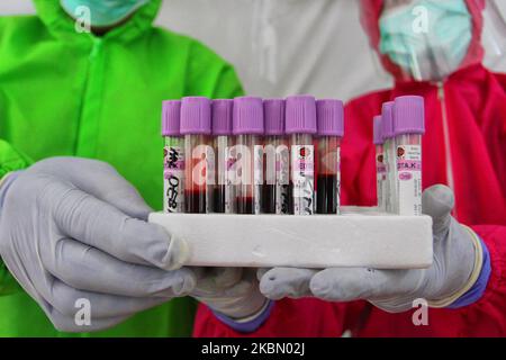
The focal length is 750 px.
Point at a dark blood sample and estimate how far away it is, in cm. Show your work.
Location: (326, 194)
Endpoints: (326, 174), (326, 213)
Apparent size = 213 - 174 = 39 px
True size ≈ 2.2 cm
Depth = focal length * true size / apparent size = 750 * 2.2 / 39 = 42.3 cm
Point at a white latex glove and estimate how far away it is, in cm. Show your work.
Location: (395, 282)
Endpoints: (267, 296), (480, 249)
Apparent size = sqrt((480 - 267)^2 + (296 - 249)^2) = 218 px
True size ≈ 12.4 cm
Depth = focal length * true size / apparent size = 750 * 12.4 / 218 = 42.7 cm
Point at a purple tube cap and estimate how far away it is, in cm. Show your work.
Location: (409, 115)
Endpoints: (408, 133), (409, 96)
Apparent size = sqrt((409 - 408)^2 + (133 - 96)^2) = 37 px
True size ≈ 2.0 cm
Depth = focal length * true size / apparent size = 750 * 2.0 / 37 = 40.5 cm
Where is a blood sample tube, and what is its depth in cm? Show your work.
Location: (408, 153)
Endpoints: (408, 96), (409, 215)
Apparent size = sqrt((409 - 408)^2 + (215 - 96)^2) = 119 px
True size ≈ 6.6 cm
Depth = focal length * true size / apparent size = 750 * 6.6 / 119 = 41.6 cm
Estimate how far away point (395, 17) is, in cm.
50.2
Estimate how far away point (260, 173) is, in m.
0.43
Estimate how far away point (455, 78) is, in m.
0.51
